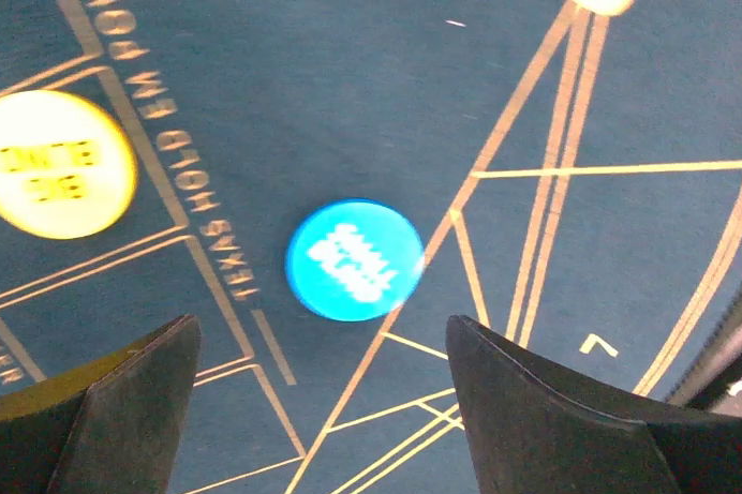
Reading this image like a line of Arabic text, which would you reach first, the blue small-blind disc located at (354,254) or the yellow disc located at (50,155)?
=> the blue small-blind disc
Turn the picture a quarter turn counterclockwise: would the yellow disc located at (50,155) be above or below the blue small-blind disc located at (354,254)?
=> below
